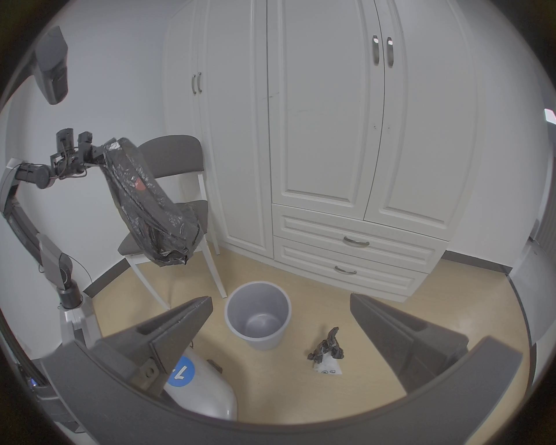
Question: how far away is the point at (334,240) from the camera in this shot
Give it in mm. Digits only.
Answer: 636

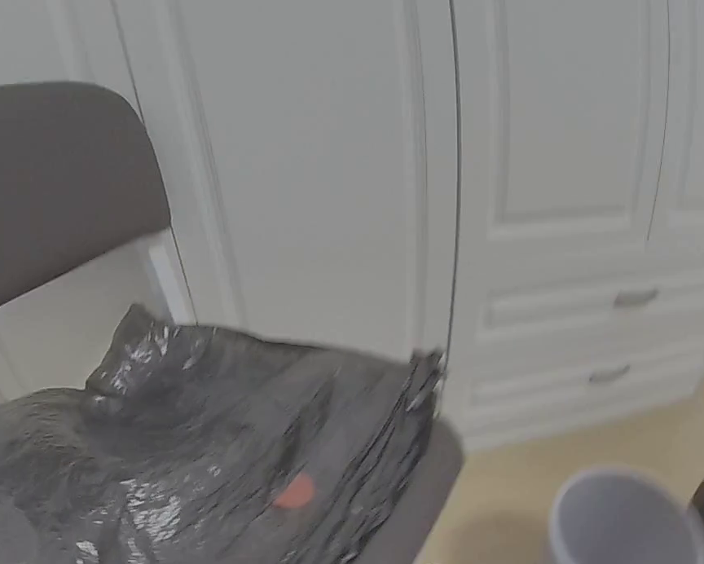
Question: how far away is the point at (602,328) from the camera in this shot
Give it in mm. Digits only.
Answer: 800

